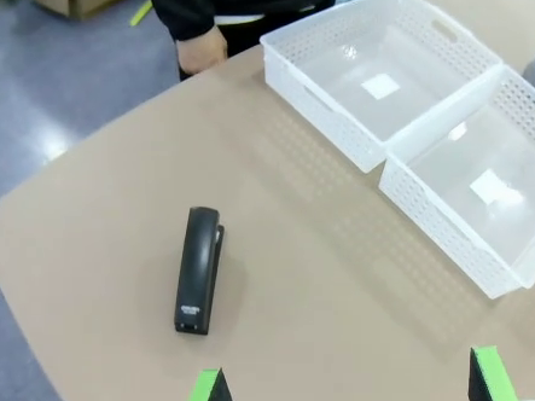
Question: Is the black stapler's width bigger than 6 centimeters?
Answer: nope

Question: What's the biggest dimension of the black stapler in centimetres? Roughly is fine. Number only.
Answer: 12

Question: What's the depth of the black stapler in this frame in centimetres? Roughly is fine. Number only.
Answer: 40

